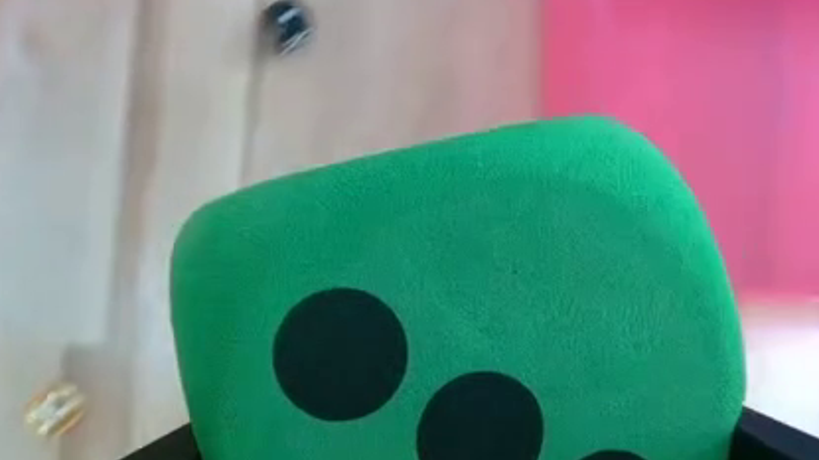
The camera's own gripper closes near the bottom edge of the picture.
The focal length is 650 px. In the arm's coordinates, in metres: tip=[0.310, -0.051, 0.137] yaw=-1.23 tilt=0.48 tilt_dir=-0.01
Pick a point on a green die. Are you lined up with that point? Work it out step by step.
Green die: at (458, 338)
Spot straight below the gripper: (487, 436)
Gap right in the picture ≈ -0.012 m
Gap up in the picture ≈ 0.015 m
Picture right, in the arm's axes = (cos(yaw), sin(yaw)) = (cos(-1.23), sin(-1.23)) = (0.334, -0.942)
Picture up, in the arm's axes = (-sin(yaw), cos(yaw)) = (0.942, 0.334)
Move = gap right × picture right + gap up × picture up = -0.012 × (0.334, -0.942) + 0.015 × (0.942, 0.334) = (0.010, 0.016) m
Target = tip + move = (0.310, -0.051) + (0.010, 0.016) = (0.320, -0.035) m
Length of the move = √(0.010² + 0.016²) = 0.019 m
Lined up (within 0.02 m)? 0.019 < 0.02, so yes
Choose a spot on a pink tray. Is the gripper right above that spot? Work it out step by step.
Pink tray: at (810, 83)
Spot straight below the gripper: (487, 436)
Gap right in the picture ≈ 0.200 m
Gap up in the picture ≈ 0.152 m
Picture right, in the arm's axes = (cos(yaw), sin(yaw)) = (cos(-1.23), sin(-1.23)) = (0.334, -0.942)
Picture up, in the arm's axes = (-sin(yaw), cos(yaw)) = (0.942, 0.334)
Move = gap right × picture right + gap up × picture up = 0.200 × (0.334, -0.942) + 0.152 × (0.942, 0.334) = (0.210, -0.138) m
Target = tip + move = (0.310, -0.051) + (0.210, -0.138) = (0.520, -0.189) m
Length of the move = √(0.210² + (-0.138)²) = 0.251 m
Lined up (within 0.02 m)? 0.251 ≥ 0.02, so no
